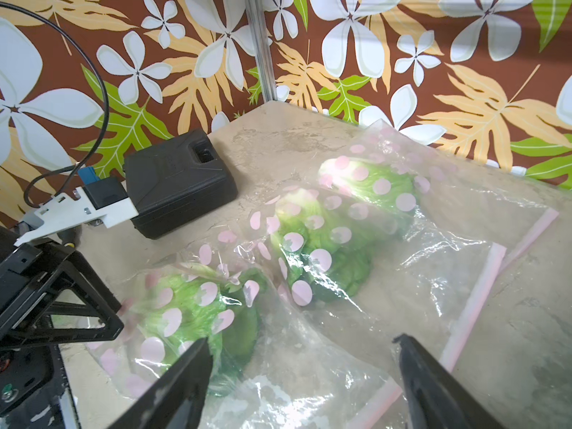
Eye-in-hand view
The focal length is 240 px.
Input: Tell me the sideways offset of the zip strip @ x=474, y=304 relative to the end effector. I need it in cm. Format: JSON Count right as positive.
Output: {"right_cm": 22.2}
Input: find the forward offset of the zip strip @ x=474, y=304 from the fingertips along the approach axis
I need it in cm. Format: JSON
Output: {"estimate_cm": 17.1}
